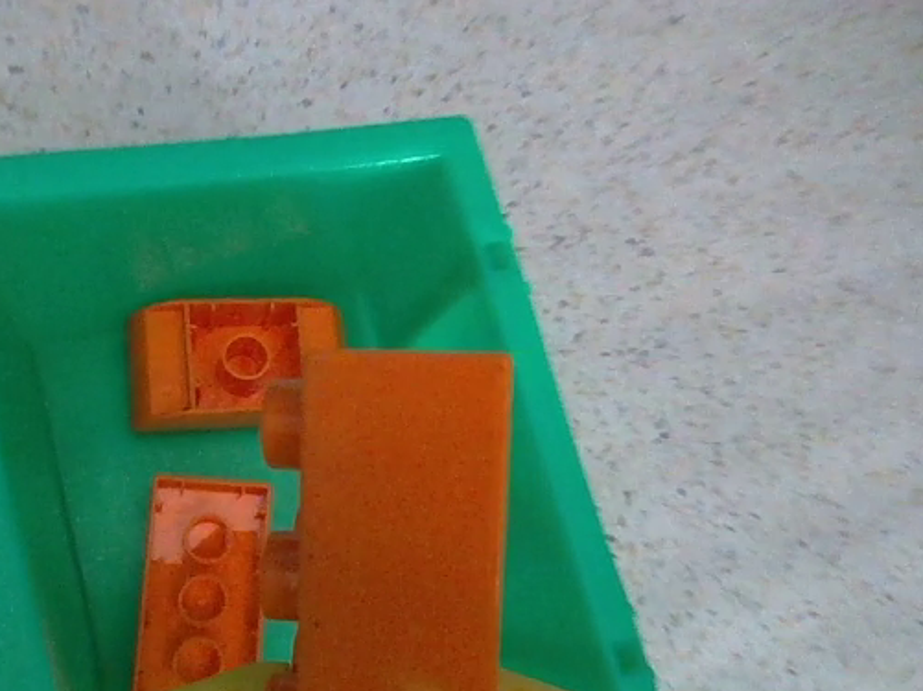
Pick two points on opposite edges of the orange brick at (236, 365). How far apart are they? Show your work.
Physical size ≈ 3.4 cm
Edge pixels: (235, 302), (238, 425)
Apparent size = √((238 − 235)² + (425 − 302)²) = 123 px
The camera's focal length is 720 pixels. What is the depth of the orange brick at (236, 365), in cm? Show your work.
Distance from the camera = focal length × physical size ÷ apparent size = 720 × 3.4 ÷ 123 = 19.9 cm
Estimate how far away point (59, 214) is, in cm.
13.9
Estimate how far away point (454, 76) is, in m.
0.259
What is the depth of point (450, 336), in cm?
17.5
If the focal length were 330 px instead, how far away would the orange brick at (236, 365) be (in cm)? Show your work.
Distance from the camera = focal length × physical size ÷ apparent size = 330 × 3.4 ÷ 123 = 9.1 cm
